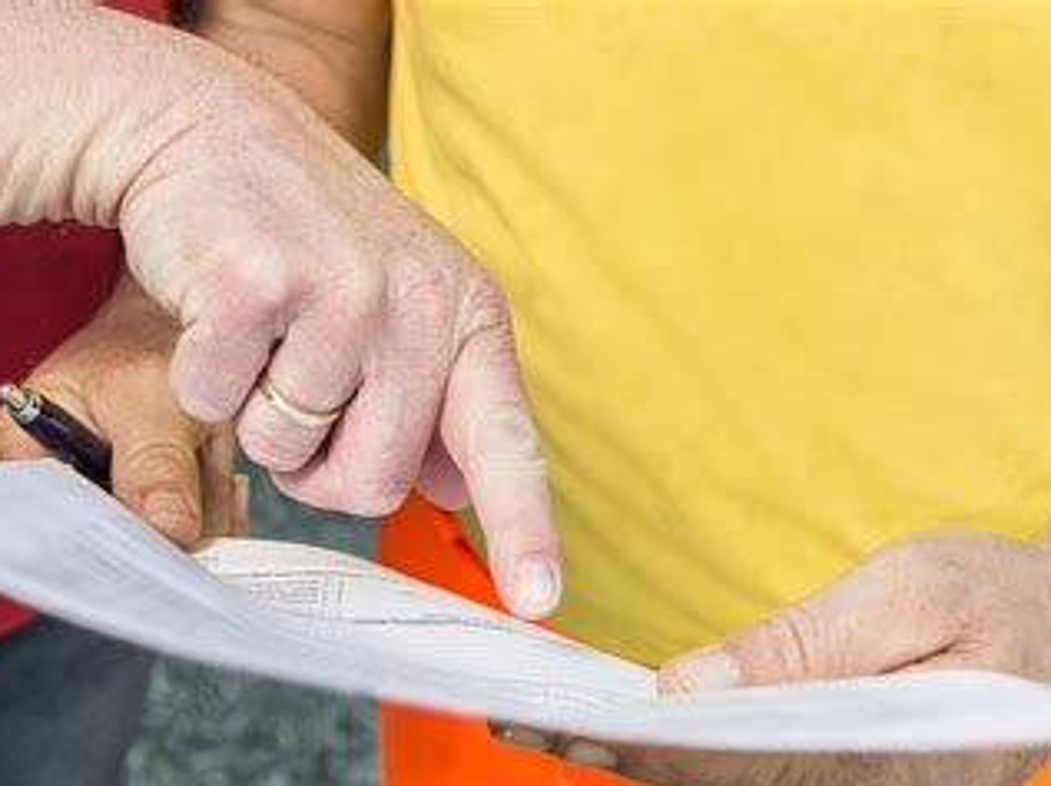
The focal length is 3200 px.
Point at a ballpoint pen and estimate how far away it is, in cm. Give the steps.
Position in the image: (58, 432)
Edges: (1, 386), (111, 475)
Size in the image = sqrt((111 - 1)^2 + (475 - 386)^2) = 141 px
Real size: about 4.6 cm
Depth = focal length * real size / size in the image = 3200 * 4.6 / 141 = 104.4 cm
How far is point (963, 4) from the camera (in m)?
1.053
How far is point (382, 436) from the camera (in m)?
1.004
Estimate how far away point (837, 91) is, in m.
1.073
